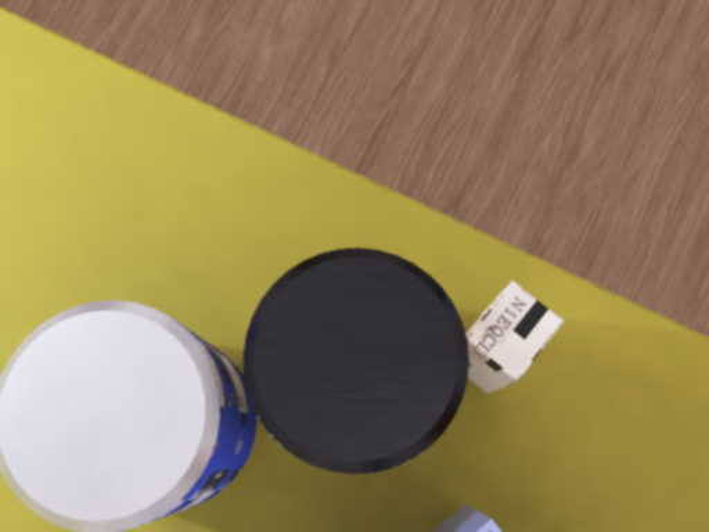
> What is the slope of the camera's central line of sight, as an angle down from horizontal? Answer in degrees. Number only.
78
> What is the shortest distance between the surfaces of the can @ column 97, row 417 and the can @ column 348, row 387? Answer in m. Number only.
0.01
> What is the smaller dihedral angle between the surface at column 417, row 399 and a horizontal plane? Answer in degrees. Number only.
0
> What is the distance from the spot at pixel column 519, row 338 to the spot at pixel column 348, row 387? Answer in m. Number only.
0.07
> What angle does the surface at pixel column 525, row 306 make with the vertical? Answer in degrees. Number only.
90
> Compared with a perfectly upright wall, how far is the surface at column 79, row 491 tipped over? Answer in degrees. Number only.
90
